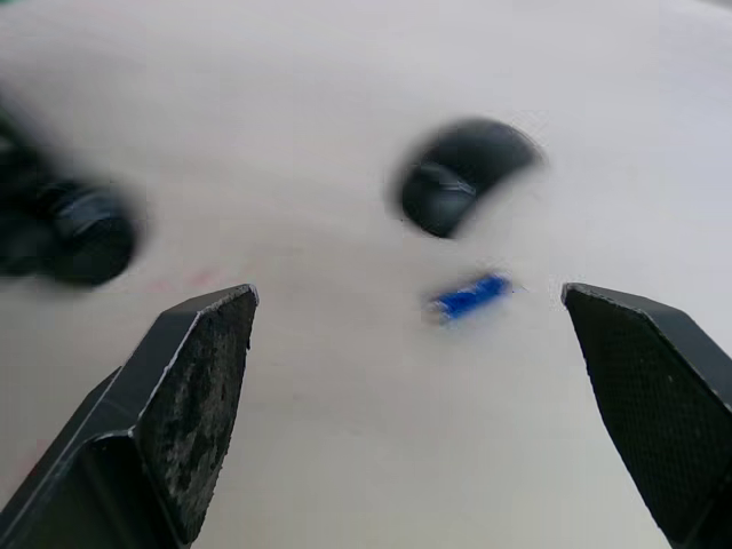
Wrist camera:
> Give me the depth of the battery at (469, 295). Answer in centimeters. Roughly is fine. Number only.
23
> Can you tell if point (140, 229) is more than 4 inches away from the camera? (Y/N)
Y
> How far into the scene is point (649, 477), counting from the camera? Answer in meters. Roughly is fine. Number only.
0.07
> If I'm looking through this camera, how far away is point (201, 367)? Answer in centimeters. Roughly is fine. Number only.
7
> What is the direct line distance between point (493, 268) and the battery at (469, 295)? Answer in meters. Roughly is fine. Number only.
0.03
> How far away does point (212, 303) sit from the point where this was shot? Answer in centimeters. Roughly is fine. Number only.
8
